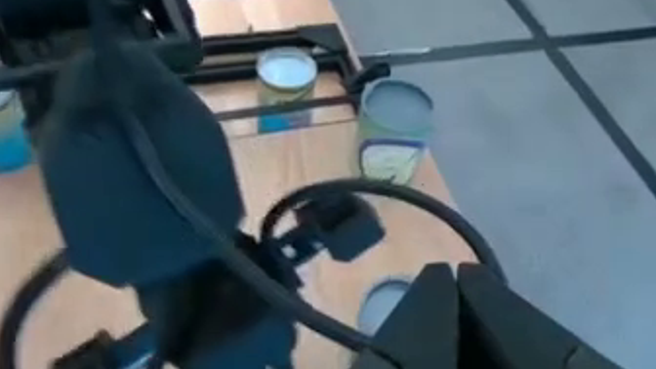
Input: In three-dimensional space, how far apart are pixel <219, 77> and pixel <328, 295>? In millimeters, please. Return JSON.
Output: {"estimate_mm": 441}
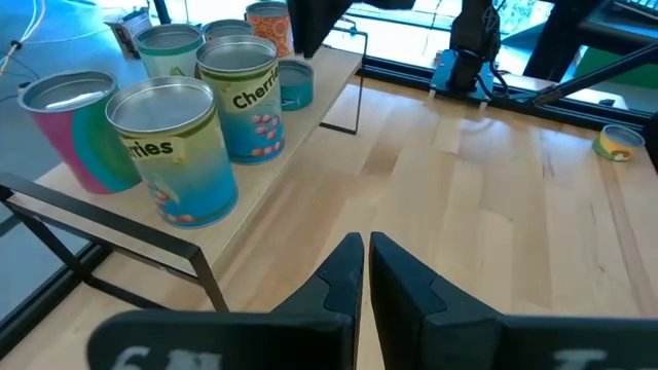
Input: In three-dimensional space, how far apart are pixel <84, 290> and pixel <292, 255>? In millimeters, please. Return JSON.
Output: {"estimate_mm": 244}
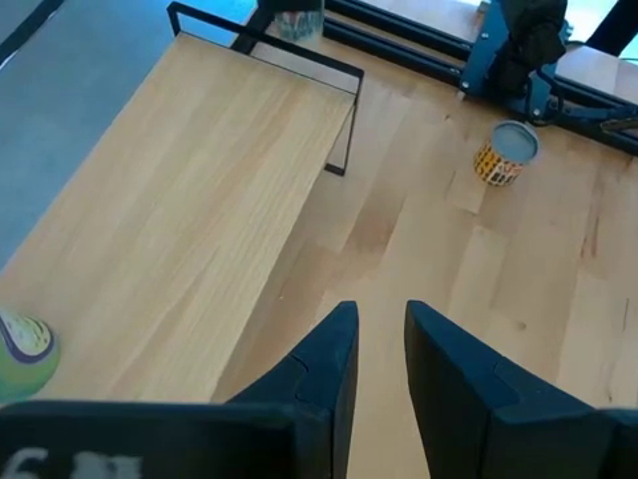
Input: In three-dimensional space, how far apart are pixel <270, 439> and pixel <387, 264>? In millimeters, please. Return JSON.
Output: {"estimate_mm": 494}
